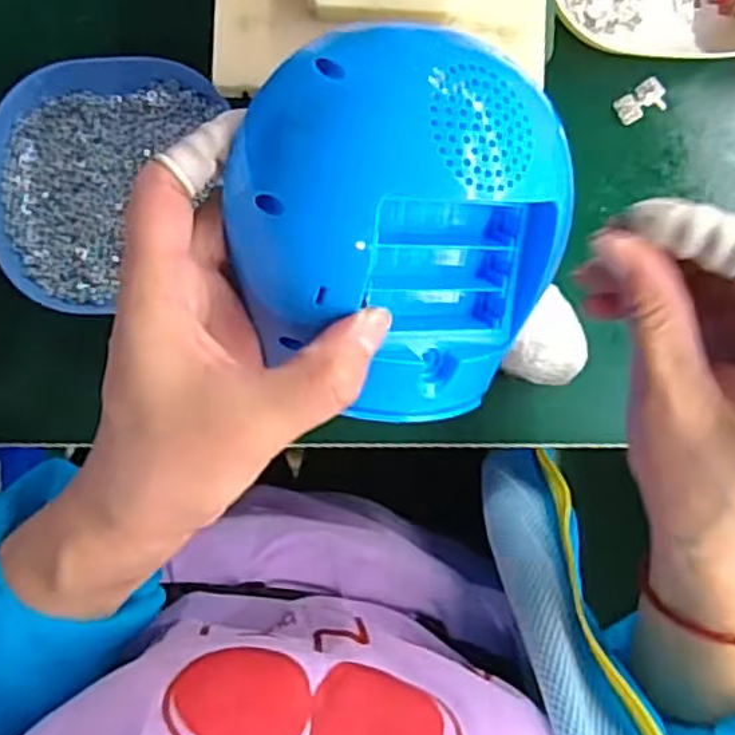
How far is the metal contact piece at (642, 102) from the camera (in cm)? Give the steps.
Endpoints: (613, 113), (665, 89)
Real span: about 3.2 cm
Apparent span = sqrt((665 - 613)^2 + (113 - 89)^2) = 57 px
Focal length: about 800 px
Depth = focal length * real span / apparent span = 800 * 3.2 / 57 = 44.9 cm
